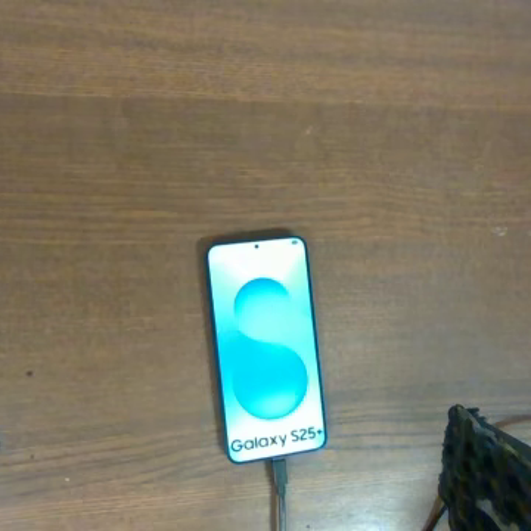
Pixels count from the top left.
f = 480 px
How close are the fingertips to the phone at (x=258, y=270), distance-wise in cm? Just the number. 25.5
